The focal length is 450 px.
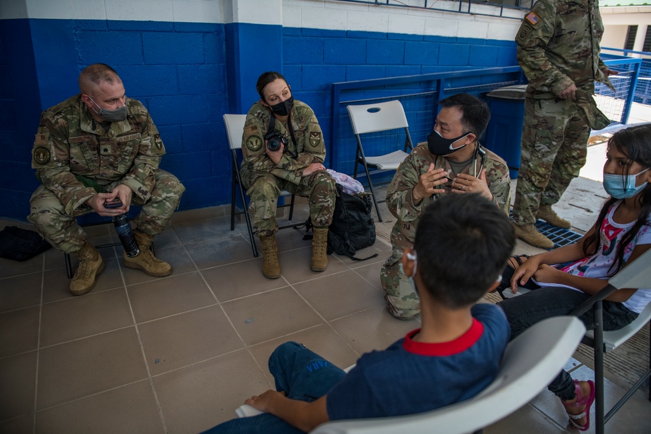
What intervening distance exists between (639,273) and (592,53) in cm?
249

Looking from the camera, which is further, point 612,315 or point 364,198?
point 364,198

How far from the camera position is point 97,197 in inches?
100

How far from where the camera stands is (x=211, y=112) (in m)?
3.45

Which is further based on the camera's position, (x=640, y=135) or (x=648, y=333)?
(x=648, y=333)

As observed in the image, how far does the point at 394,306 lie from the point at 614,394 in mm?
1016

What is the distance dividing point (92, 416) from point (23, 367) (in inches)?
20.3

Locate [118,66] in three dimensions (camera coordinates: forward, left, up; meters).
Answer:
(3.02, 1.38, 1.01)

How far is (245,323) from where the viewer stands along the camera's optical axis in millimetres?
2373

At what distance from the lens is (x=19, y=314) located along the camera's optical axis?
2402mm

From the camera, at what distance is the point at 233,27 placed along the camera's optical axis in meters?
3.21

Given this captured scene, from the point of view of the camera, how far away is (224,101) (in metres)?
3.47

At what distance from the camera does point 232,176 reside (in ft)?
11.6

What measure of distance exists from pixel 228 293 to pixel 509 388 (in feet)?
6.96

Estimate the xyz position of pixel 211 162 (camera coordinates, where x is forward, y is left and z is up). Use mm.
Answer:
(3578, 897, 432)

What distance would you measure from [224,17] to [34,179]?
1748mm

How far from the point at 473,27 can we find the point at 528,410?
4.11 metres

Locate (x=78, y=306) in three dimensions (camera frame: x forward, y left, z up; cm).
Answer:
(249, 136, -49)

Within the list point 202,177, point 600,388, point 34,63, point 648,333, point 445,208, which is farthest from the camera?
point 202,177

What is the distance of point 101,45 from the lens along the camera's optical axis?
115 inches

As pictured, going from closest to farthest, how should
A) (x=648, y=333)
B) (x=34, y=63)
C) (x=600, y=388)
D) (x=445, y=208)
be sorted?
(x=445, y=208)
(x=600, y=388)
(x=648, y=333)
(x=34, y=63)

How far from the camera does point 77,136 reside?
2664 mm

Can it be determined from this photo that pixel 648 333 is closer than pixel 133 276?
Yes
